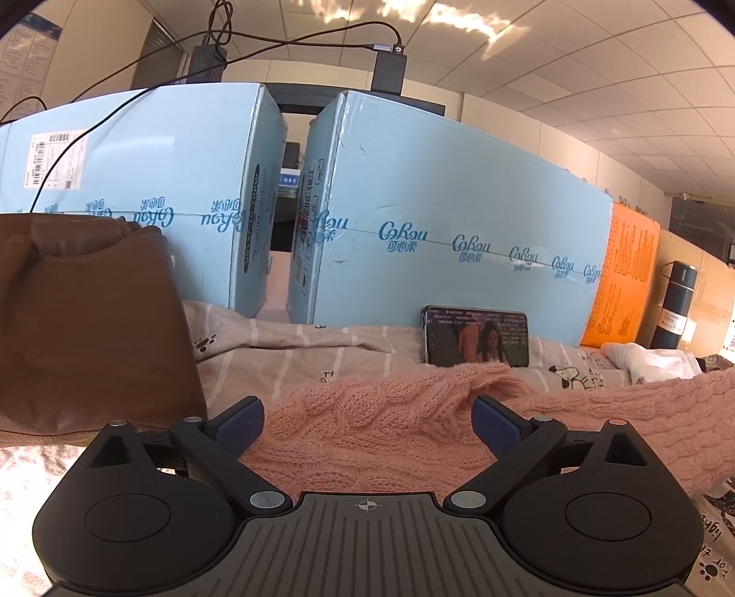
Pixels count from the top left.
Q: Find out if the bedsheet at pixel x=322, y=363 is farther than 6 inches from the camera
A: yes
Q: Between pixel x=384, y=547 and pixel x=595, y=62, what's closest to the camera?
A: pixel x=384, y=547
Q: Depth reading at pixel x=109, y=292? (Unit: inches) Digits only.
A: 7.7
